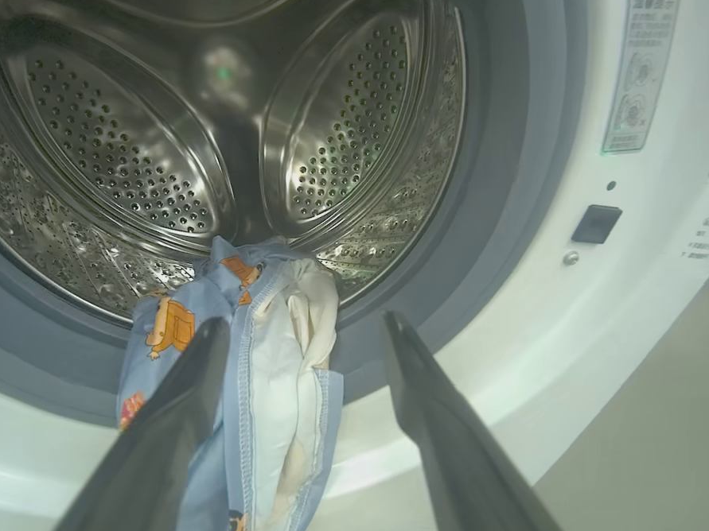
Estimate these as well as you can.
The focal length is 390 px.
**Question:** Where along the depth axis is the surface at x=191, y=133, counting from the camera?
**Answer:** 15.8in

**Question:** Of the two, the surface at x=103, y=429 and the surface at x=341, y=313, which is closest to the camera?
**Answer:** the surface at x=103, y=429

**Question:** Estimate the distance from the camera to the surface at x=496, y=144.
**Answer:** 7.4in

**Question:** Now find how far the surface at x=103, y=429 is from the surface at x=204, y=120.
**Answer:** 12.4in

**Question:** Quick one: the surface at x=204, y=120 or the surface at x=661, y=323, which is farther out from the camera?
**Answer:** the surface at x=204, y=120

**Question:** depth of the surface at x=99, y=351
**Answer:** 8.9in

